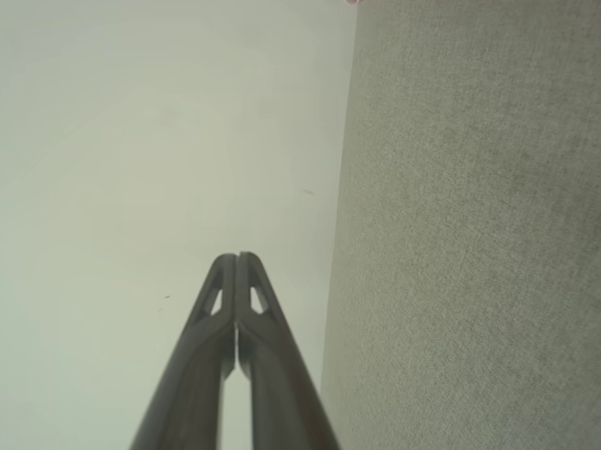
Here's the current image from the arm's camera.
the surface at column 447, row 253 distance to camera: 24.5 cm
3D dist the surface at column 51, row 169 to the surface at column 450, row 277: 53.7 cm
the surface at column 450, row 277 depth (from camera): 24.1 cm
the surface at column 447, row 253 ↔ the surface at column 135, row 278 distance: 49.8 cm
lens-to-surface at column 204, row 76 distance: 51.9 cm
